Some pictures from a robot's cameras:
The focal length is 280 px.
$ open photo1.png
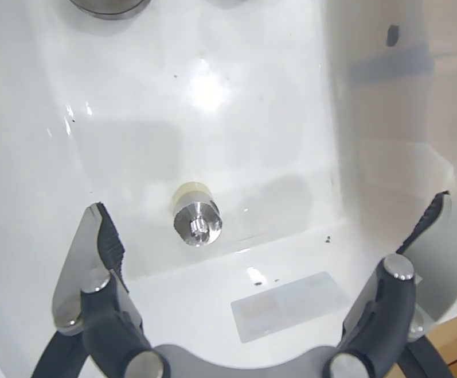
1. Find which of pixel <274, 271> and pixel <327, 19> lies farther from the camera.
pixel <274, 271>
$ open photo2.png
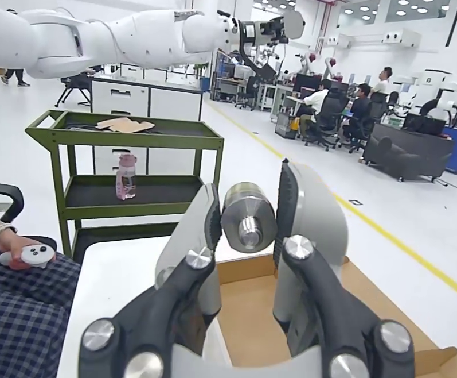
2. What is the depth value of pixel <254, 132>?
4551 mm
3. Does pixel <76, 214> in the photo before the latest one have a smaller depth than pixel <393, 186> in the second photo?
yep
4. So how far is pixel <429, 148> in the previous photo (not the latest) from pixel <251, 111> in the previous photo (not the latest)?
105 mm
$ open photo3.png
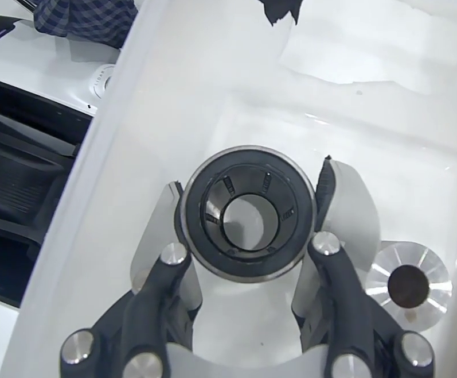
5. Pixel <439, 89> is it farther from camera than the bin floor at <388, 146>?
nope
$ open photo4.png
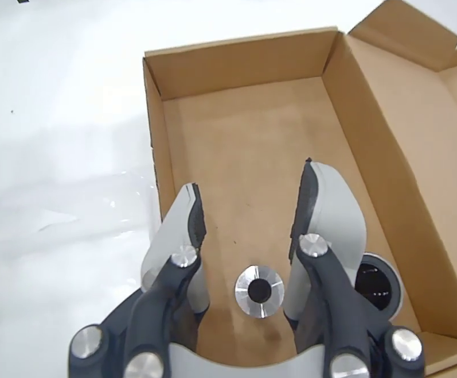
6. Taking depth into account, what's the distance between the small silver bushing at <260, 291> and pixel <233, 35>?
324 mm
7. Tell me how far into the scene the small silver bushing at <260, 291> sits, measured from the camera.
244 mm
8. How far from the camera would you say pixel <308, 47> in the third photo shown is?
122 mm
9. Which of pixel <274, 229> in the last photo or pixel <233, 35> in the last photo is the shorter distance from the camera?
pixel <274, 229> in the last photo
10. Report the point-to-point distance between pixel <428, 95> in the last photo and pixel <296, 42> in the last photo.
180 mm
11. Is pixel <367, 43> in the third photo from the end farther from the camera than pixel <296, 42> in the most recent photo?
yep
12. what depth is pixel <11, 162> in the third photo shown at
504 mm
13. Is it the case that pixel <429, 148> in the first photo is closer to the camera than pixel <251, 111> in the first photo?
yep
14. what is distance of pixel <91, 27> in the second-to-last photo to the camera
422 mm
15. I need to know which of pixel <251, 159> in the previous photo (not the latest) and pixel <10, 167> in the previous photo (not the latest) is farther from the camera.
pixel <10, 167> in the previous photo (not the latest)
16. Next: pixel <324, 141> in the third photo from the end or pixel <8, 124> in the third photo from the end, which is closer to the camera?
pixel <8, 124> in the third photo from the end
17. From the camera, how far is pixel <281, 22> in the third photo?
112 mm
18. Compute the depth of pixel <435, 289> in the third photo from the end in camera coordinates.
1524 mm
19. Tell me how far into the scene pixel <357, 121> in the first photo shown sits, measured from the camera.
171 mm
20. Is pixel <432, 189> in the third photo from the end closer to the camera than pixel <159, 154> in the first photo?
nope
